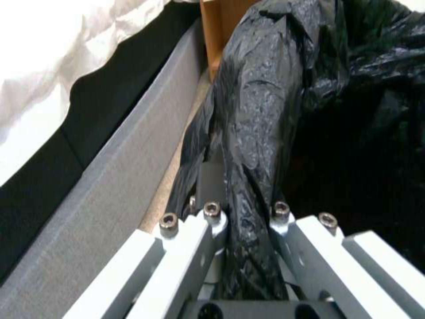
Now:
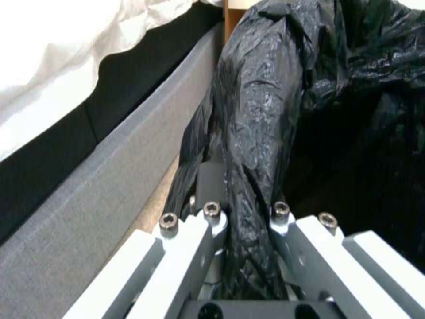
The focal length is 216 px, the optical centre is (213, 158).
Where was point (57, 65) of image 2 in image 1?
[19, 101]
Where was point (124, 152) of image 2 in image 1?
[112, 171]
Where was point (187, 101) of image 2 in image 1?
[173, 105]
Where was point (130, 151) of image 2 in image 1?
[119, 169]
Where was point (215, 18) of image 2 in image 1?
[193, 15]
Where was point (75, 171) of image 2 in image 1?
[63, 202]
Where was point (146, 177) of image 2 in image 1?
[140, 191]
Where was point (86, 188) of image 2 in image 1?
[76, 216]
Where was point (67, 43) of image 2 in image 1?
[26, 76]
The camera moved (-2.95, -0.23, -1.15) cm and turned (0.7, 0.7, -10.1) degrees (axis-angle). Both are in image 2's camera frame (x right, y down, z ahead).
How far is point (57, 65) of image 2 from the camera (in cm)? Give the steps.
Match in image 1: (19, 101)
Lens distortion: small, but non-square pixels can throw off triangulation
Estimated depth ≈ 26.6 cm
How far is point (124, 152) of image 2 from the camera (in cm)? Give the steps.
Match in image 1: (112, 171)
Lens distortion: small
Without the rotation = (112, 171) rotated by (-0.7, -0.7, 10.1) degrees = (108, 155)
Disparity in x = 108 - 124 = -16 px
Pixels from centre = 108 - 213 = -105 px
Depth = (focal length × move right - pixels from centre × move ahead) / disparity = (216 × (-2.95) - (-105) × (-1.15)) / (-16) = (-637.2 - 120.75) / (-16) = -757.95 / (-16) = 47.4 cm
